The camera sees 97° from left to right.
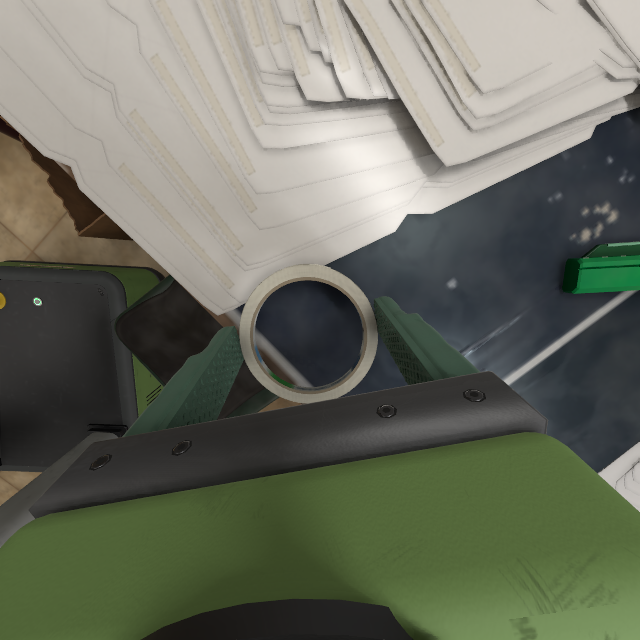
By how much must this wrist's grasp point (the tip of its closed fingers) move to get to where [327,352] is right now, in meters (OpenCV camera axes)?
(0.014, 0.020, 0.038)

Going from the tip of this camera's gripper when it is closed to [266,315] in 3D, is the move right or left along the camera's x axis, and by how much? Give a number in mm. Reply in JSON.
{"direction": "left", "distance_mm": 33}

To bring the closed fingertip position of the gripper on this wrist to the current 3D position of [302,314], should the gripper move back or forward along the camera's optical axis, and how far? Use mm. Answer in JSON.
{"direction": "forward", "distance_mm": 30}

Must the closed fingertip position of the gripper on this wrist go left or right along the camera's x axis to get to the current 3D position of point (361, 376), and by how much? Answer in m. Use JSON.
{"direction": "right", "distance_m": 0.037}

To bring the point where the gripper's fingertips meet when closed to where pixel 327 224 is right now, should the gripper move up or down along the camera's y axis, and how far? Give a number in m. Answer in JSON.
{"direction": "up", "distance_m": 0.073}

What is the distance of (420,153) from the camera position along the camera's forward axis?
0.187 metres

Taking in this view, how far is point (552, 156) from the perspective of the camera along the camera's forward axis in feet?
0.632

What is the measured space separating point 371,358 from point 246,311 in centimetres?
8.7

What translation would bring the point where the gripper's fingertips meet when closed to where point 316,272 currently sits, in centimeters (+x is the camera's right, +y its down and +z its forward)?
(0.6, -3.5, -1.2)

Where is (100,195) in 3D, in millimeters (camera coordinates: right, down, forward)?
(-152, -86, 195)

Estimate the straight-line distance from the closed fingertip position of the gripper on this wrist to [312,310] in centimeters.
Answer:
3.3

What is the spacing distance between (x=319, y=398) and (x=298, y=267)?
9.0 centimetres

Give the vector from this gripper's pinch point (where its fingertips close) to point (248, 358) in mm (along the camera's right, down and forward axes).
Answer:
(-39, 20, 0)

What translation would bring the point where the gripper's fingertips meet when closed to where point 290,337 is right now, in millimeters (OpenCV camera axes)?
(-15, 8, 34)

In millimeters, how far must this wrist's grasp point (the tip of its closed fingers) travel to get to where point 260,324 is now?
49

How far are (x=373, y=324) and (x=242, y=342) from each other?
86mm

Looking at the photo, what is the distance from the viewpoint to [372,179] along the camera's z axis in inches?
7.55

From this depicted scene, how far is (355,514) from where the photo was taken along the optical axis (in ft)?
0.148

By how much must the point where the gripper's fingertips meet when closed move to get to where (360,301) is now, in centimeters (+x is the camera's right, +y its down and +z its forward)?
(3.4, -1.7, -0.8)

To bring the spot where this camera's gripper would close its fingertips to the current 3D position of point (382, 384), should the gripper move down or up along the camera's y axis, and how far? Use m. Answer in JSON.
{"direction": "down", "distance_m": 0.047}
